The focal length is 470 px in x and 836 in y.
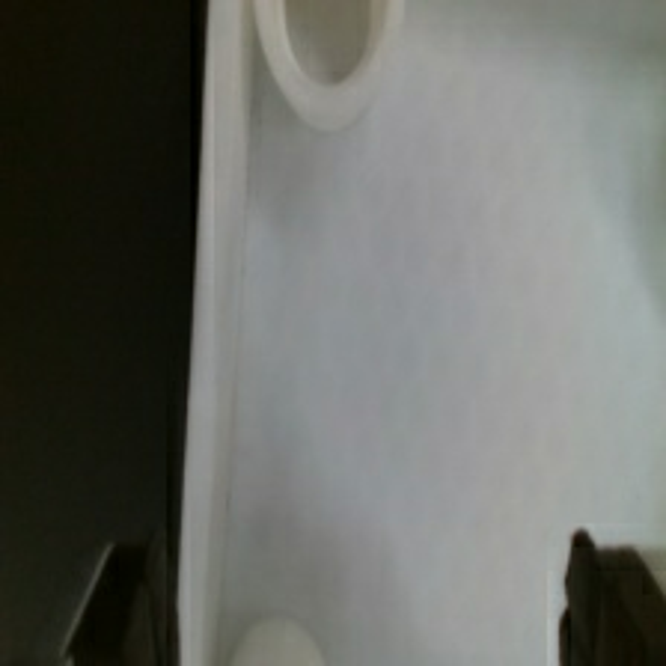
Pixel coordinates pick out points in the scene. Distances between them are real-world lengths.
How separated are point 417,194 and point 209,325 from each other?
6.2cm

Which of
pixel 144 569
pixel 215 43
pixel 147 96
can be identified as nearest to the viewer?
pixel 144 569

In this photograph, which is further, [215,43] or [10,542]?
[10,542]

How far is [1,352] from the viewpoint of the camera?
0.456ft

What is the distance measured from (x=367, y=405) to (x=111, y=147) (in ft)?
0.277

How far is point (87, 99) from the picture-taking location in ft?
0.434

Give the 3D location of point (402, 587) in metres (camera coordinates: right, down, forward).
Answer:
(0.020, 0.045, 0.146)

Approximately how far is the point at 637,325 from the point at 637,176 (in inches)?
0.96

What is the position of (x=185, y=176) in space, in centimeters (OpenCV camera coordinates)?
(-4.3, -2.4, 13.4)

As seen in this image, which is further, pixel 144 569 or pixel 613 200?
pixel 613 200

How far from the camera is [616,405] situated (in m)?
0.141

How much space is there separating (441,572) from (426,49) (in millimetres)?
88

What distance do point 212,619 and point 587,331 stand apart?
0.123 meters

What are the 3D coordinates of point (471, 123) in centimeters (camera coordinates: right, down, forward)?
(3.8, -3.3, 13.3)

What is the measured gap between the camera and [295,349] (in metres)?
0.139

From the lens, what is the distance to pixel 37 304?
138 mm

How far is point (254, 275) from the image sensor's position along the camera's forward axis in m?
0.137

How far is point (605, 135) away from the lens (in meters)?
0.134

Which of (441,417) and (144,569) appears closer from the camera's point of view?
(144,569)

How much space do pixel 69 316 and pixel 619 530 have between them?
169mm

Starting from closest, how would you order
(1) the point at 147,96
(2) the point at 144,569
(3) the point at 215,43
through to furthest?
1. (2) the point at 144,569
2. (3) the point at 215,43
3. (1) the point at 147,96

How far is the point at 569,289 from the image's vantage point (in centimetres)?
13.8

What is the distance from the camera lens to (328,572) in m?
0.146
